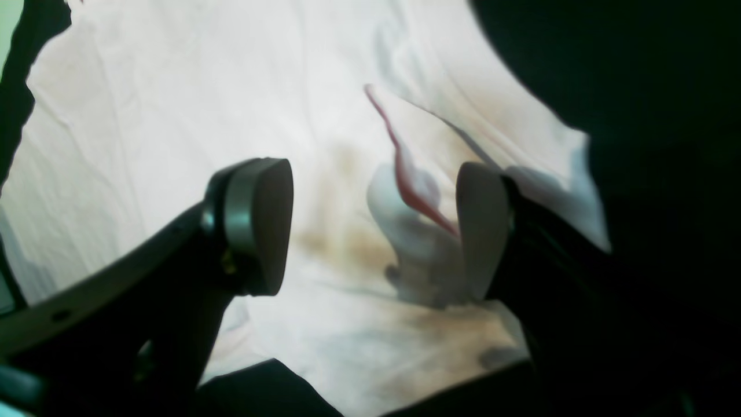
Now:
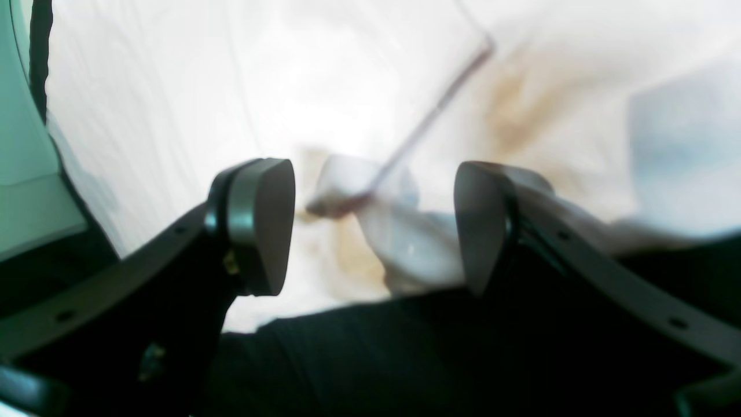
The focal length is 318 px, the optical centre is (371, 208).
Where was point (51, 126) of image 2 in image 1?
out of view
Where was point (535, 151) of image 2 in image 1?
[363, 285]
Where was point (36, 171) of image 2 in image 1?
out of view
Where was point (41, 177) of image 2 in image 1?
out of view
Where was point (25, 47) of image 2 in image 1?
out of view
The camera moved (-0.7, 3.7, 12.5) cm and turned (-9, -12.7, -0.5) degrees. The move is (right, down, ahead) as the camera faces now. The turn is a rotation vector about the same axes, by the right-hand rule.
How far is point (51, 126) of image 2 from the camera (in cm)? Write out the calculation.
In image 1: out of view, so can't triangulate
Depth: about 45.1 cm
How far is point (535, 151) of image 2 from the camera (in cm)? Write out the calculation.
In image 1: (363, 285)
Lens distortion: small
Without the rotation = (363, 285) rotated by (9, 12.7, 0.5) degrees = (433, 235)
Disparity in x = 433 - 535 = -102 px
Pixels from centre = 433 - 371 = 62 px
Depth = (focal length * move right - pixels from centre * move ahead) / disparity = (318 * (-0.7) - 62 * 12.5) / (-102) = (-222.6 - 775) / (-102) = -997.6 / (-102) = 9.8 cm
